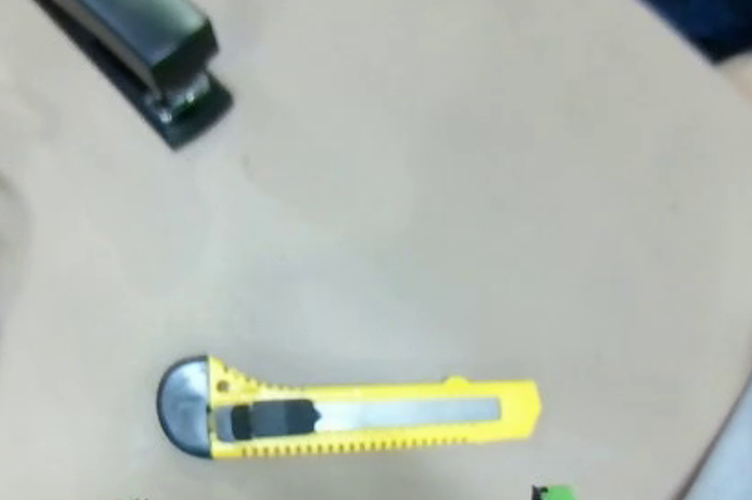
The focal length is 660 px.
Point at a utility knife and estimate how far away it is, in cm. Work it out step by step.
Location: (347, 413)
Opposite edges: (157, 407), (541, 407)
Span in the image = 541 - 157 = 384 px
True span ~ 15.3 cm
Distance from the camera = focal length * true span / span in the image = 660 * 15.3 / 384 = 26.3 cm
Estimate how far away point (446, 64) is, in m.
0.28
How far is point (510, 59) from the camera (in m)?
0.28
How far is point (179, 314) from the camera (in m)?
0.25
